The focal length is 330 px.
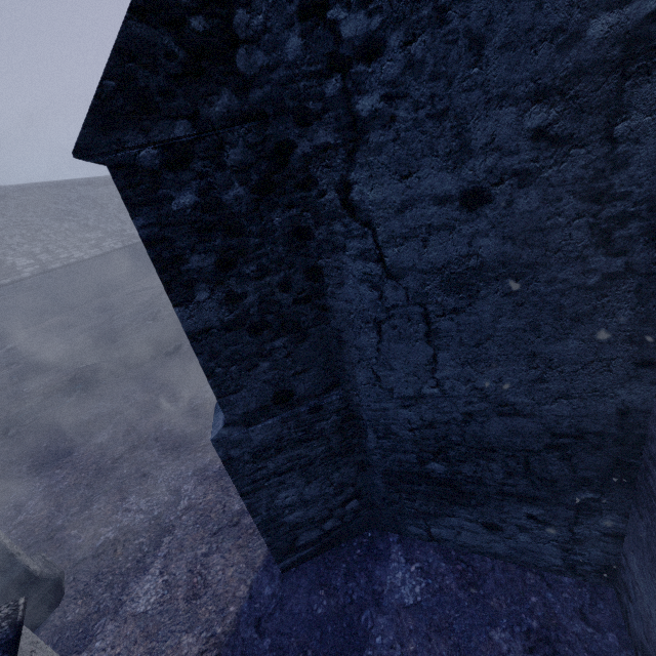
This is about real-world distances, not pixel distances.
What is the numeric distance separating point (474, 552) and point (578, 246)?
11.8ft

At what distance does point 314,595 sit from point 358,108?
488 cm

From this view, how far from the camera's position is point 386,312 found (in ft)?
9.20

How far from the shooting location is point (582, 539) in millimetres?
3141

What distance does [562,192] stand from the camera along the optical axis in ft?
6.52

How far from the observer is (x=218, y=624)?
378 cm

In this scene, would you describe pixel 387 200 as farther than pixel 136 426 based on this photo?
No

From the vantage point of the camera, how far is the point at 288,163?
2506mm

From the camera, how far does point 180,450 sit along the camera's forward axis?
6699mm

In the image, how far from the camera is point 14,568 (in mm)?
4109

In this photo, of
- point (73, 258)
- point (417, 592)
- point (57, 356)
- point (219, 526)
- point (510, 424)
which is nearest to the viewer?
point (510, 424)

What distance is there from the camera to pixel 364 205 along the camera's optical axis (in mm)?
2453

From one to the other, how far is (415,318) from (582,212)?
1266mm

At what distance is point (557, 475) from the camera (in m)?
2.92

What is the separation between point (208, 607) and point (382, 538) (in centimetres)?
227

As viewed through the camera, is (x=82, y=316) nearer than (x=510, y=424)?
No

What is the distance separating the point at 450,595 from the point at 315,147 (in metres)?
4.57

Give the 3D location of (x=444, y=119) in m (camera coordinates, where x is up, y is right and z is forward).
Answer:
(1.30, 0.72, 2.04)

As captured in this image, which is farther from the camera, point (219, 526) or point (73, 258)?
point (73, 258)

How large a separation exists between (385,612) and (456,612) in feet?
2.40

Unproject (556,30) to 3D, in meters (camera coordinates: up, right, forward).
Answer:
(1.54, 1.18, 1.69)

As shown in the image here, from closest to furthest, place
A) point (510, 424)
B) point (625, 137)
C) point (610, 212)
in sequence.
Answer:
point (625, 137), point (610, 212), point (510, 424)

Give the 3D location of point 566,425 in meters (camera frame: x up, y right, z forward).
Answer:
(-0.80, 1.94, 2.67)
